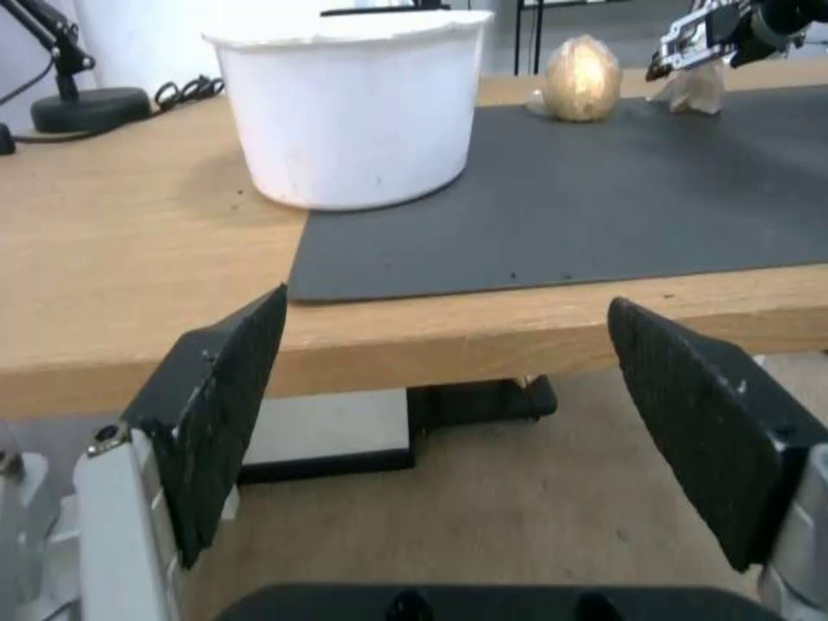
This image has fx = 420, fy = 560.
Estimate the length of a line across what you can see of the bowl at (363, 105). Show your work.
Real size ≈ 18.4 cm
Edge pixels: (230, 105), (474, 105)
Size in the image = 474 - 230 = 244 px
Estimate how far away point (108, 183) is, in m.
0.405
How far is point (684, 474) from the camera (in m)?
0.094
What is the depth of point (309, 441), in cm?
116.1
